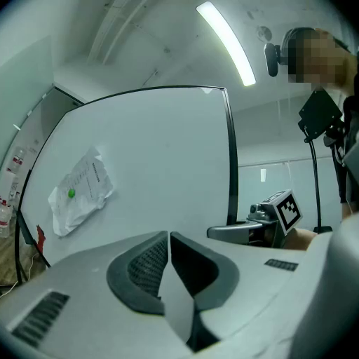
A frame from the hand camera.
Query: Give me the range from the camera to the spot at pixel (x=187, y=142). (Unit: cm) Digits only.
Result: 27.7
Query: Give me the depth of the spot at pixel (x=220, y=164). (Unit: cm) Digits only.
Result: 25.0
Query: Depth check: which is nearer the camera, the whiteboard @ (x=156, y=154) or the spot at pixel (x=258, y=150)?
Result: whiteboard @ (x=156, y=154)
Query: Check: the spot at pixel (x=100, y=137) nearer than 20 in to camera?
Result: yes
